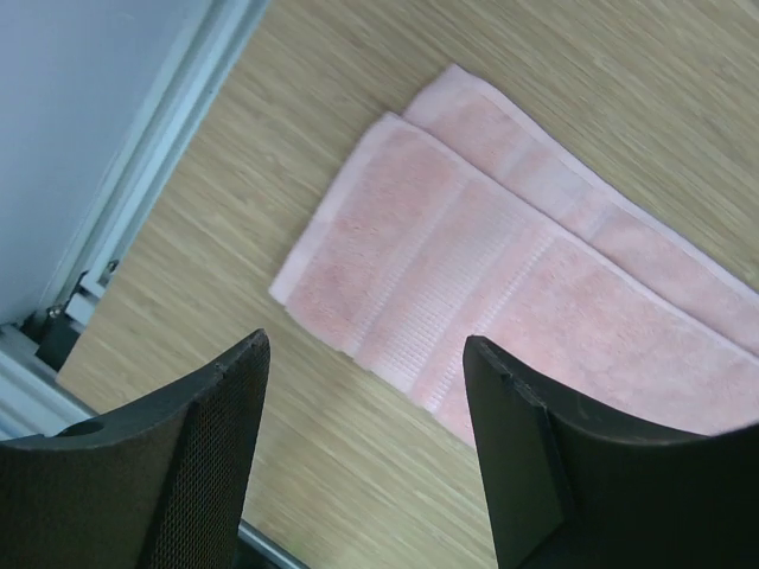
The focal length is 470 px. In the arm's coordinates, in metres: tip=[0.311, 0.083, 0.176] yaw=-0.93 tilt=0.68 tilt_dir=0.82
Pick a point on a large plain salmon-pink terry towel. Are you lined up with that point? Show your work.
Large plain salmon-pink terry towel: at (418, 255)
Going straight down, the gripper lands at: (407, 264)
Error right in the image ≈ 0.007 m
Error up in the image ≈ 0.006 m
Image right, in the arm's axes = (cos(yaw), sin(yaw)) = (cos(-0.93), sin(-0.93)) = (0.598, -0.802)
Image up, in the arm's axes = (-sin(yaw), cos(yaw)) = (0.802, 0.598)
Move = error right × image right + error up × image up = 0.007 × (0.598, -0.802) + 0.006 × (0.802, 0.598) = (0.009, -0.002) m
Target = tip + move = (0.311, 0.083) + (0.009, -0.002) = (0.320, 0.081) m
Distance to move = √(0.009² + (-0.002)²) = 0.009 m
Lined up (within 0.02 m)? 0.009 < 0.02, so yes
